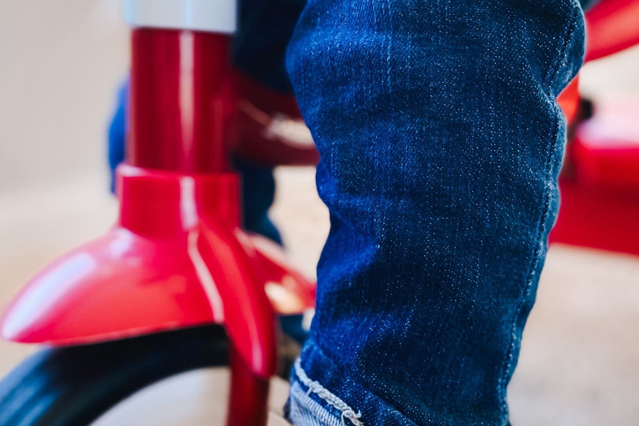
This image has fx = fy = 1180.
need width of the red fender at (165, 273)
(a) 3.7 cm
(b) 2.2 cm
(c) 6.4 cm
c
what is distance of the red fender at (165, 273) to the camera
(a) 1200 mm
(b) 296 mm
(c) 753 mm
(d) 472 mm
d
